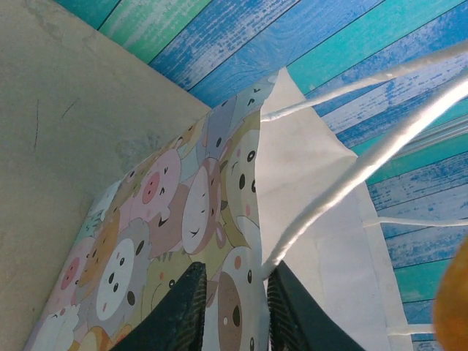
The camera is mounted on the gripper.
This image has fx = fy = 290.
For alignment with the cartoon-printed paper seen at (184, 208), what lateral step should the arm take?
(A) 3 cm left
(B) 3 cm right
Answer: (A)
is the gift bag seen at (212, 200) on the gripper's right side
(A) Yes
(B) No
Answer: (B)
How much more must the gripper move forward for its fingers to be level with the gift bag?
(A) 3 cm
(B) 5 cm
Answer: (B)
